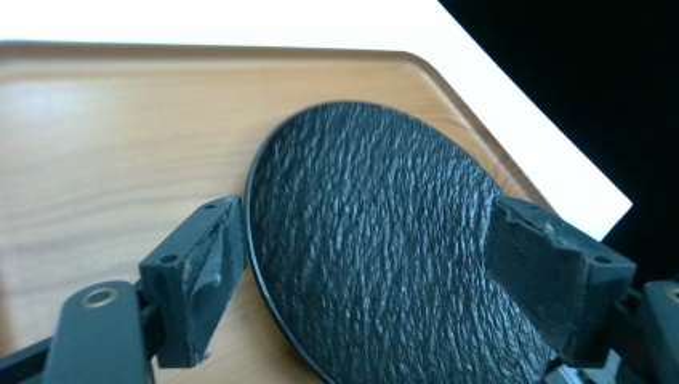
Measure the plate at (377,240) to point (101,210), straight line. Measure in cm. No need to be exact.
approximately 14 centimeters

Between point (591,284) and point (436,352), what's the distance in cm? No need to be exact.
approximately 14 centimeters

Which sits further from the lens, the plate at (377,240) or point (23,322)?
the plate at (377,240)

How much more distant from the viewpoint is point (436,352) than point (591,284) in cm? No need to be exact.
approximately 12 centimeters

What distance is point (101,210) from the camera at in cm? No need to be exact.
approximately 16 centimeters

